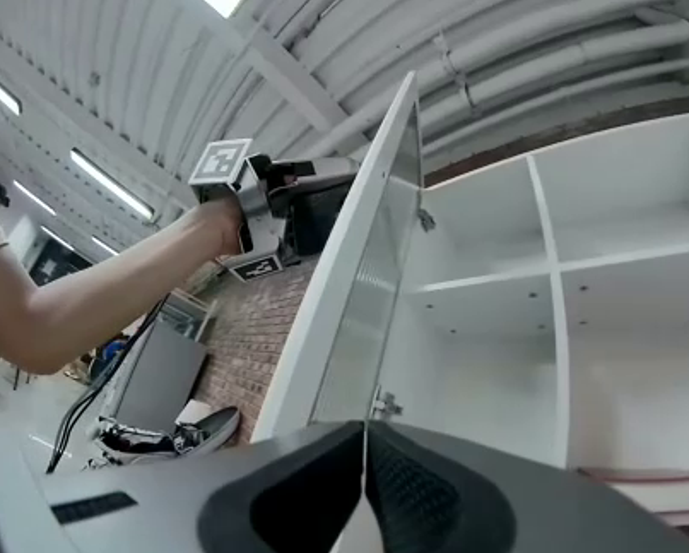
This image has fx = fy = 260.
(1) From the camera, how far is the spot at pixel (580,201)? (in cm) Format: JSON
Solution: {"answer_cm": 46.8}
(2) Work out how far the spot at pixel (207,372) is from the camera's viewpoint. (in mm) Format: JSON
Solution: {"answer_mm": 1956}
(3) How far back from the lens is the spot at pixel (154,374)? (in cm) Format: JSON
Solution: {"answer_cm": 172.5}
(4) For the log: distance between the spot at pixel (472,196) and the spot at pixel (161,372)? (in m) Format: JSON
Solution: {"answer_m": 2.324}
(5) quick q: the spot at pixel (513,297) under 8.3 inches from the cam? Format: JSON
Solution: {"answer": false}
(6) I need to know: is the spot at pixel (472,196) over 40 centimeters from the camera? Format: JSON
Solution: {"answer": true}
